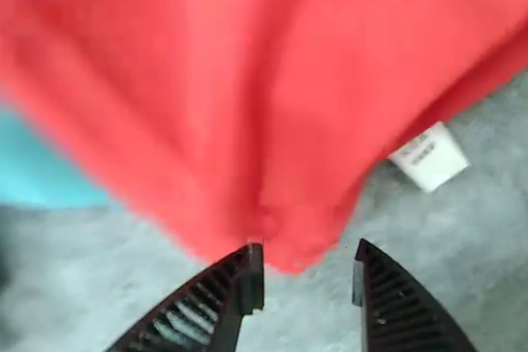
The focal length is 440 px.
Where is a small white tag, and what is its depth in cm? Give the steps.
Pixel: (427, 157)
Opposite edges: (407, 175), (455, 142)
Apparent span = √((455 - 407)² + (175 - 142)²) = 58 px
Physical span ≈ 1.7 cm
Distance from the camera = focal length · physical span / apparent span = 440 · 1.7 / 58 = 12.9 cm
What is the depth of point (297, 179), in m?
0.125
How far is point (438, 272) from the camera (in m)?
0.146
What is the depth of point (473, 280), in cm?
14.6
